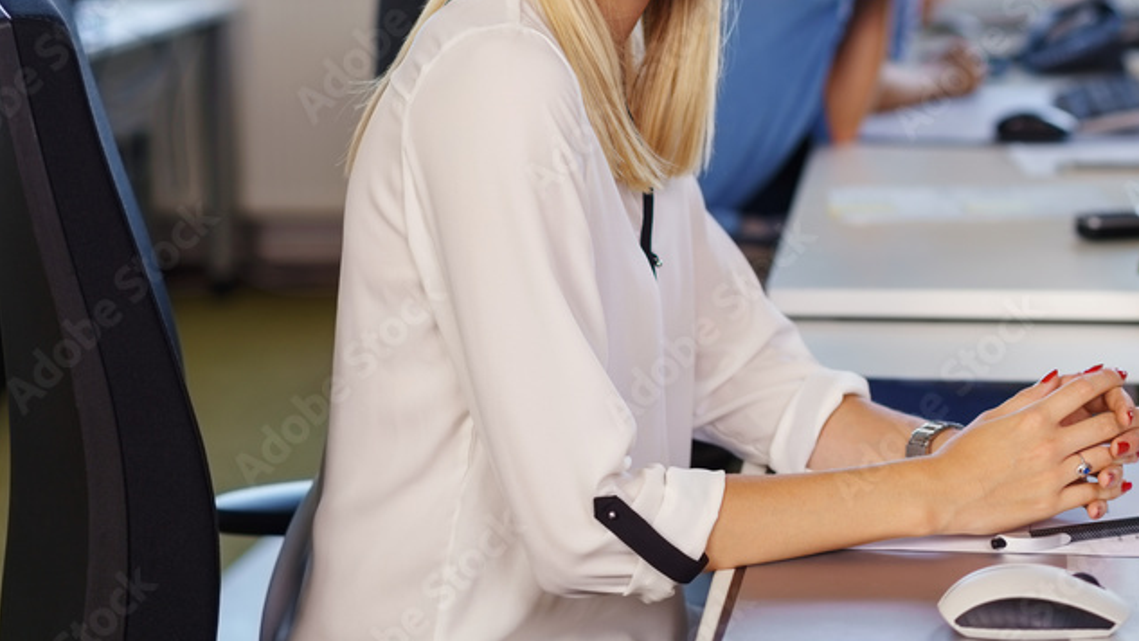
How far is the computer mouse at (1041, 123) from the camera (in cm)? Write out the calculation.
Edges: (995, 127), (1077, 124)
True size ≈ 12.7 cm
Apparent size = sqrt((1077 - 995)^2 + (127 - 124)^2) = 82 px
Focal length ≈ 1850 px
Depth = focal length * true size / apparent size = 1850 * 12.7 / 82 = 286.5 cm
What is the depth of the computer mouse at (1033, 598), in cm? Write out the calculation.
Edges: (937, 606), (1128, 607)
True size ≈ 11.6 cm
Apparent size = sqrt((1128 - 937)^2 + (607 - 606)^2) = 191 px
Depth = focal length * true size / apparent size = 1850 * 11.6 / 191 = 112.4 cm
